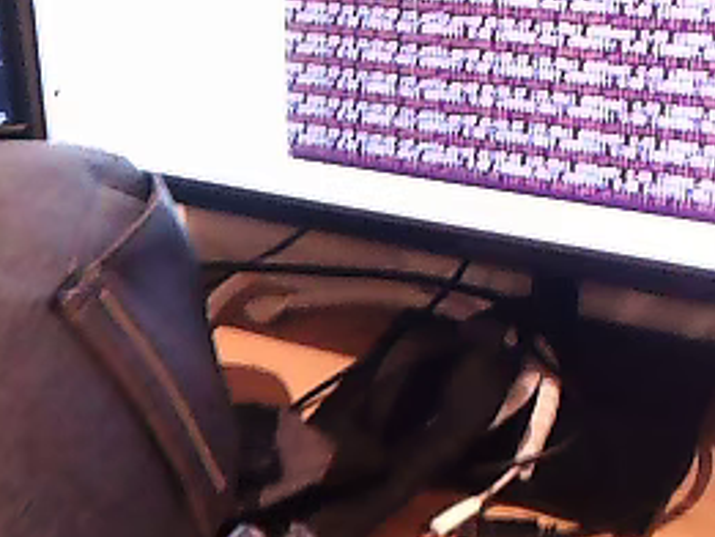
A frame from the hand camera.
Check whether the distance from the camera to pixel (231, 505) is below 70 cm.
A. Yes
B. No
A. Yes
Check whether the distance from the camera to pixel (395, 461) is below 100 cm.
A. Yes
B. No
A. Yes
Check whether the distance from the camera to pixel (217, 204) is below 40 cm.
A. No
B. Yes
A. No
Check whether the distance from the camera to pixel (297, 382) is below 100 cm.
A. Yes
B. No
A. Yes
